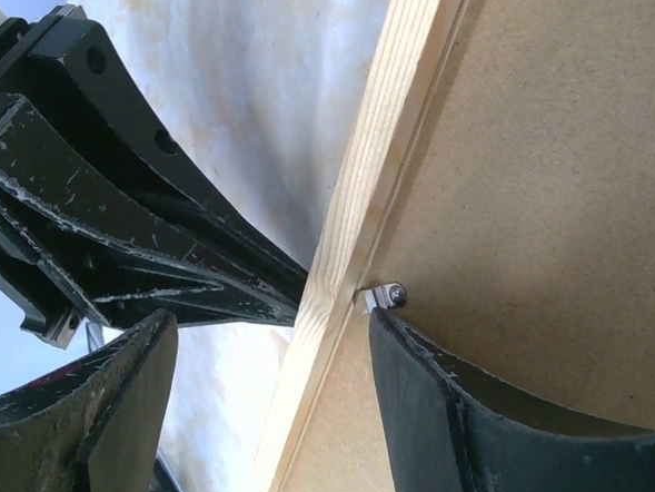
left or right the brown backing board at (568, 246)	right
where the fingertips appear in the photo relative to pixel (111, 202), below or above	below
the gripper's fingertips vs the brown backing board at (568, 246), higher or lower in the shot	lower
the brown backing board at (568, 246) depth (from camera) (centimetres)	10.1
